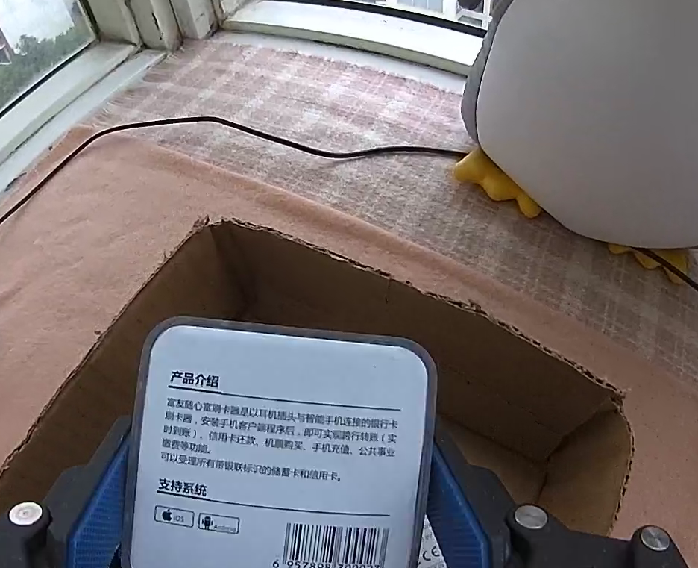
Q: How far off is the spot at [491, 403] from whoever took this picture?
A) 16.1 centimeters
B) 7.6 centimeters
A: A
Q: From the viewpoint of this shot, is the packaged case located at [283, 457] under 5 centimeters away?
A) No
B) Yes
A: A
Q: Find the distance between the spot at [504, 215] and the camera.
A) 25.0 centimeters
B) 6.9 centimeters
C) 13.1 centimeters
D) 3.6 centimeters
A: A
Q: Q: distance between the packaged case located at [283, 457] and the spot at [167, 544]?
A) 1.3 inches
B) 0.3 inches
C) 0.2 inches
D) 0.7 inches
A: A
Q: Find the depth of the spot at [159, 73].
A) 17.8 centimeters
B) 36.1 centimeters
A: B
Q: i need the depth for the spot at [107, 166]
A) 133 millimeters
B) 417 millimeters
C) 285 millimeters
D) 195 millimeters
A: C
